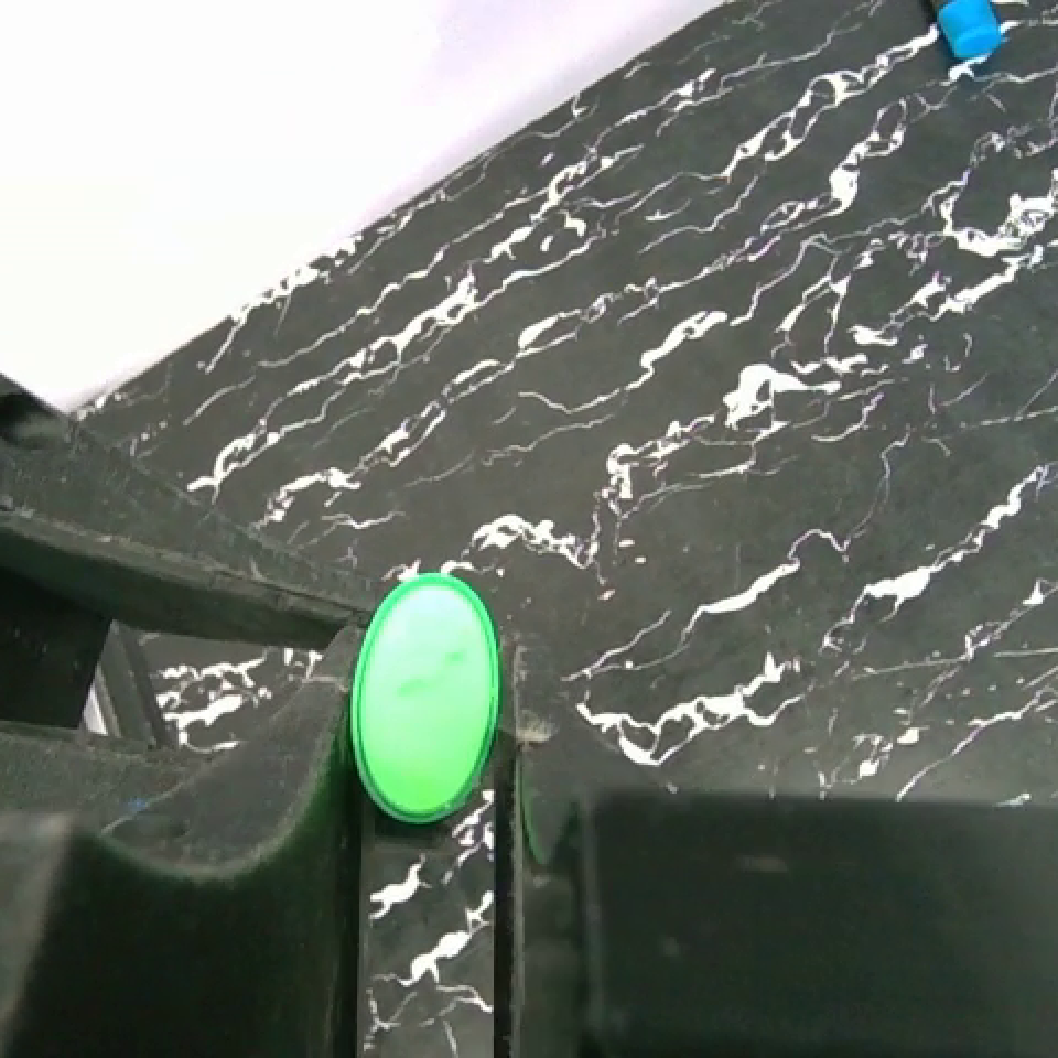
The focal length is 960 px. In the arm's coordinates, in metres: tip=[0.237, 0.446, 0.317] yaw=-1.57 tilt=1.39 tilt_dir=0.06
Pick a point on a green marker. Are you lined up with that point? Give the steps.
Green marker: pixel (428, 677)
Spot straight below the gripper: (672, 907)
Gap right in the picture ≈ 0.010 m (as if seen from straight overhead; perspective puts the point's pixel left of the landing spot)
Gap up in the picture ≈ -0.017 m (as if seen from straight overhead; perspective puts the point's pixel above the landing spot)
Picture right, in the arm's axes = (cos(yaw), sin(yaw)) = (cos(-1.57), sin(-1.57)) = (0.001, -1.000)
Picture up, in the arm's axes = (-sin(yaw), cos(yaw)) = (1.000, 0.001)
Move = gap right × picture right + gap up × picture up = 0.010 × (0.001, -1.000) + (-0.017) × (1.000, 0.001) = (-0.017, -0.010) m
New position = tip + move = (0.237, 0.446) + (-0.017, -0.010) = (0.220, 0.436) m
Distance to move = √((-0.017)² + (-0.010)²) = 0.01972 m
Lined up (within 0.02 m)? 0.01972 < 0.02, so yes
